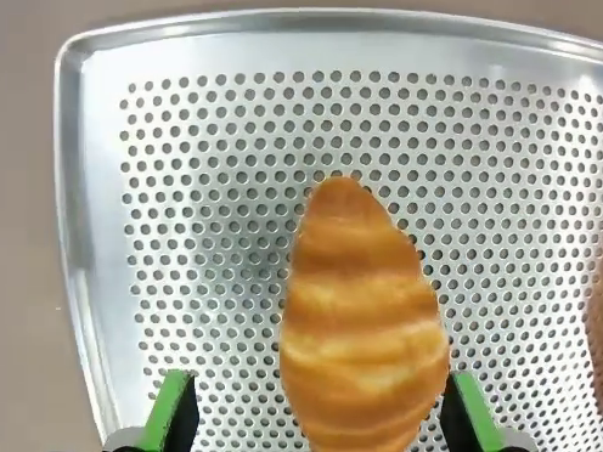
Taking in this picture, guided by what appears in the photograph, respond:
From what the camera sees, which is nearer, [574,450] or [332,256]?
[332,256]

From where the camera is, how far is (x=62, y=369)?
0.205 meters

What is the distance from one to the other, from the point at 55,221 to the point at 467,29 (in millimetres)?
208

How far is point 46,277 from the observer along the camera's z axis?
0.197 meters

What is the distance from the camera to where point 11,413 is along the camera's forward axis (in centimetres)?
21.1

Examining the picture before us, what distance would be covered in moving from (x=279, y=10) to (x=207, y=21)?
30mm

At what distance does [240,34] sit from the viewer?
0.175m

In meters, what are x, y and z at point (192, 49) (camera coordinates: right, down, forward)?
(-0.047, -0.077, 0.177)

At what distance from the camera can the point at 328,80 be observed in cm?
17.8

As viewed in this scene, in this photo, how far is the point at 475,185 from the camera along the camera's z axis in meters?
0.183

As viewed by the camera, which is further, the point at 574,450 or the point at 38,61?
the point at 574,450

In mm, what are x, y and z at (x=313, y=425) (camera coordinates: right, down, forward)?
(4, 78, 161)

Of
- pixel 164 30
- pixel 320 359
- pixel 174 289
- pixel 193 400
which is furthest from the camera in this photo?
pixel 174 289

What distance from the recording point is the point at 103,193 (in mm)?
188

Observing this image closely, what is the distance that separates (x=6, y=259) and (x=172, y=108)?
0.120 meters

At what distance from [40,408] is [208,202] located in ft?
0.530

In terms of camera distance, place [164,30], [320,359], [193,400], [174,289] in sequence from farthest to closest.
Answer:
[174,289]
[164,30]
[320,359]
[193,400]

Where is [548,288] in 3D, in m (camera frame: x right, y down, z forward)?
(0.121, 0.029, 0.190)

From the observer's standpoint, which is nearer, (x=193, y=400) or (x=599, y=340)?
(x=193, y=400)

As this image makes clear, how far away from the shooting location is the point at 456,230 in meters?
0.187

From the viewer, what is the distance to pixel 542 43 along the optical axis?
169 millimetres

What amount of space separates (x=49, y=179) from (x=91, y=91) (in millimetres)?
47

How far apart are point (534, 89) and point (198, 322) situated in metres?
0.189
